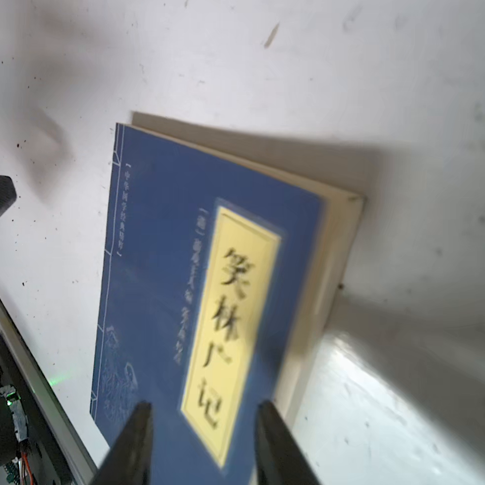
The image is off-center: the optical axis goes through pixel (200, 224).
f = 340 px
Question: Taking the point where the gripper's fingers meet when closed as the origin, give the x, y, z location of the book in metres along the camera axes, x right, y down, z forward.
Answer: (0.011, -0.047, 0.029)

